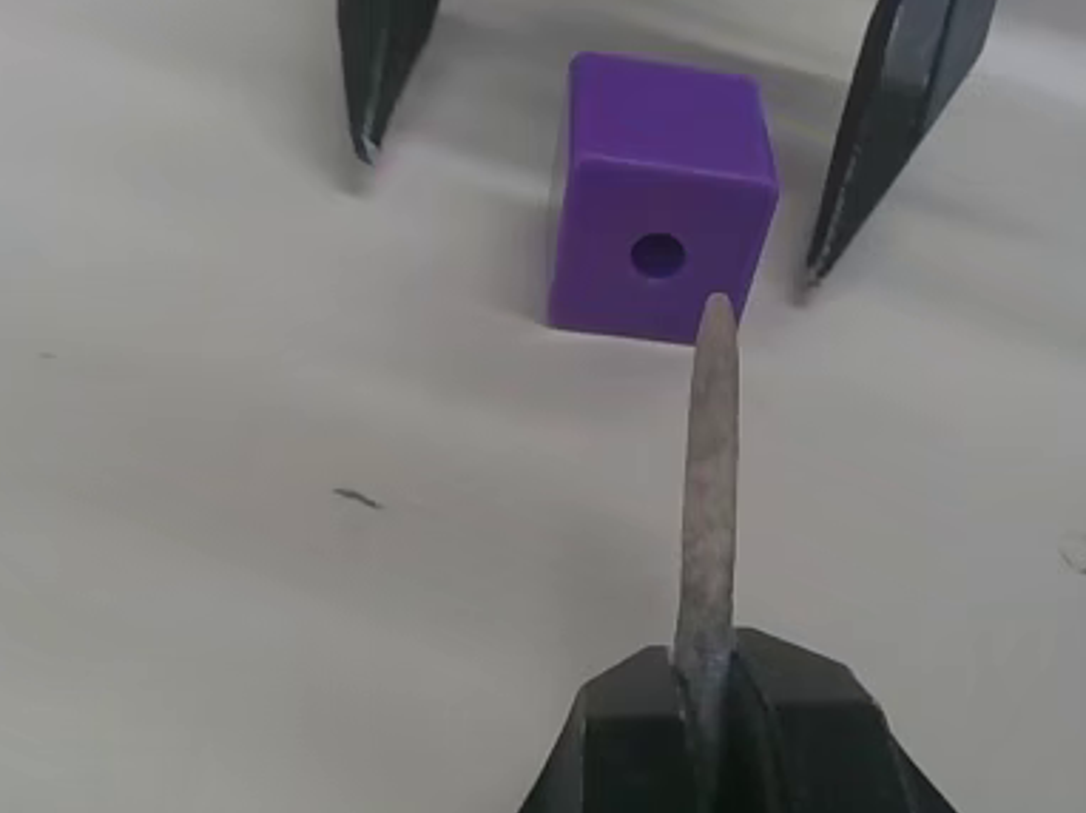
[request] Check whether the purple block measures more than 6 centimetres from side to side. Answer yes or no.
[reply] No
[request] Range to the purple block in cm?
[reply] Approximately 14.8 centimetres.
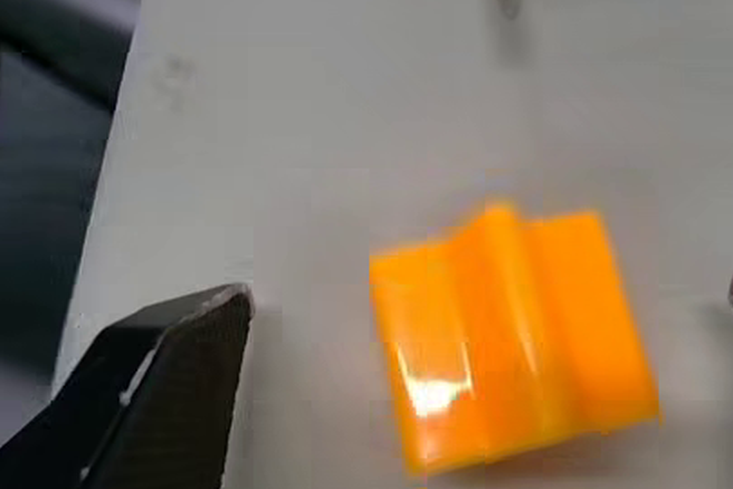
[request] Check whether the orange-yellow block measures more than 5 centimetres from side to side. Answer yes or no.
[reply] No
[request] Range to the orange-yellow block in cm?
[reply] Approximately 8.5 centimetres.
